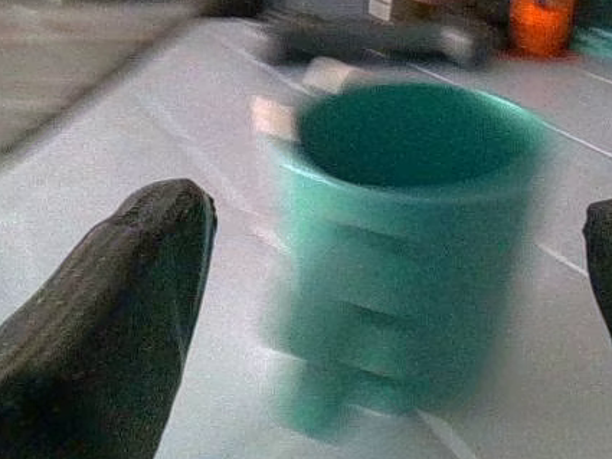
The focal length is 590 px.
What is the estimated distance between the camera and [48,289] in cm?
7.0

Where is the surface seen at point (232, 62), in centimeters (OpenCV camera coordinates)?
(-6.3, -14.4, 49.6)

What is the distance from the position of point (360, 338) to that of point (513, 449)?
6.4cm

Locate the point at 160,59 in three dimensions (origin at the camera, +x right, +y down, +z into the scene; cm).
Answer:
(-12.8, -15.0, 50.9)

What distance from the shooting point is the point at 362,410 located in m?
0.20

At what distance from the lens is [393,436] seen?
0.621 feet

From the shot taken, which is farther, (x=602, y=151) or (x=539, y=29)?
(x=539, y=29)

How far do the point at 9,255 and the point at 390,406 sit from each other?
0.623ft

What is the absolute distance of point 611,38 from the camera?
48.3 cm

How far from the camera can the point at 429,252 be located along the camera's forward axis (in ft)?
0.47

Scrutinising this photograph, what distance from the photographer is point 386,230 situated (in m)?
0.14

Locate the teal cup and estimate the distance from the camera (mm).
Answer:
(402, 230), 141 mm

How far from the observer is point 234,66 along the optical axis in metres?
0.49

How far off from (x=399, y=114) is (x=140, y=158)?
20.2 centimetres

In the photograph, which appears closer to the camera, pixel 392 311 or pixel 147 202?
pixel 147 202

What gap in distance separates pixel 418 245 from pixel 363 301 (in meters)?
0.03

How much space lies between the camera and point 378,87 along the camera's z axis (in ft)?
0.64

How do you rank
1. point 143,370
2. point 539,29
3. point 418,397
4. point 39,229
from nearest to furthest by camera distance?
1. point 143,370
2. point 418,397
3. point 39,229
4. point 539,29
